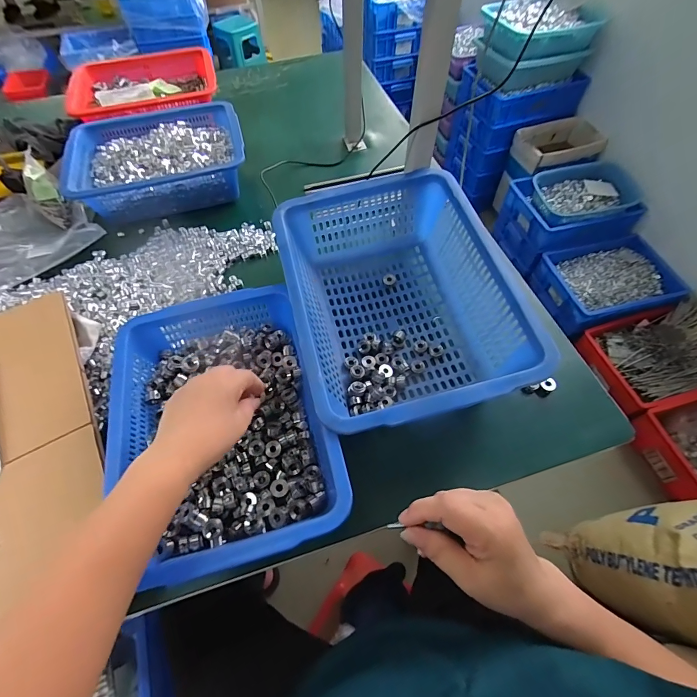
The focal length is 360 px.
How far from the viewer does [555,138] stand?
1829mm

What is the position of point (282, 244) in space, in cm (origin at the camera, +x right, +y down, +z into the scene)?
(-9.0, -14.1, 49.0)

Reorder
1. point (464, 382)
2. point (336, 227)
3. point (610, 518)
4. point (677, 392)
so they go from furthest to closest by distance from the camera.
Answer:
point (677, 392) > point (610, 518) > point (336, 227) > point (464, 382)

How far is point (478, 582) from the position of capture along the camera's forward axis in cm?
27.8

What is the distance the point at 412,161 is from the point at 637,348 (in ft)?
3.760

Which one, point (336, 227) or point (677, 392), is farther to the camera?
point (677, 392)

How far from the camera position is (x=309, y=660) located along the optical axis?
1.804 ft

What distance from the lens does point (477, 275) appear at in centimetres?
49.1

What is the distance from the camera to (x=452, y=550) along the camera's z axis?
0.286m

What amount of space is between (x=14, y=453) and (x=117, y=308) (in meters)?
0.234

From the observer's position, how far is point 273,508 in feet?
1.263

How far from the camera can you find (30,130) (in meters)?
0.797

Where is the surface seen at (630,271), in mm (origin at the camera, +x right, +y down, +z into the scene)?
(1114, -306, 1437)

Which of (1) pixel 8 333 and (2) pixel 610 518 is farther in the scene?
(2) pixel 610 518

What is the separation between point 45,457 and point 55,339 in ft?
0.584

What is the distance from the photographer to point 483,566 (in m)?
0.276

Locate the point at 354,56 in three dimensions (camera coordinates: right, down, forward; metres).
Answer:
(0.011, -0.564, 0.702)

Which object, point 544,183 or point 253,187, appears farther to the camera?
point 544,183

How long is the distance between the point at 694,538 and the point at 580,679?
2.478 feet

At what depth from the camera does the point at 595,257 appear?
147.8cm

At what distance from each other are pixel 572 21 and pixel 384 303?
5.843 feet

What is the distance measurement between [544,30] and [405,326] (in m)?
1.652

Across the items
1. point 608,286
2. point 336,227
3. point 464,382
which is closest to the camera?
point 464,382
